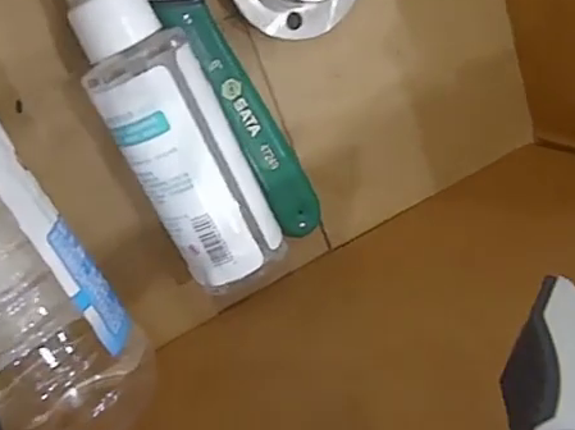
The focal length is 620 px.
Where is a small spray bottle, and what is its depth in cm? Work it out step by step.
Location: (149, 90)
Opposite edges: (105, 121), (203, 74)
Apparent span = sqrt((203 - 105)^2 + (121 - 74)^2) = 109 px
Real span: about 3.7 cm
Distance from the camera = focal length * real span / apparent span = 620 * 3.7 / 109 = 21.0 cm
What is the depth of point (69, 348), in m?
0.20
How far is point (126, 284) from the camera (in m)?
0.25
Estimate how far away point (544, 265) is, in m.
0.21
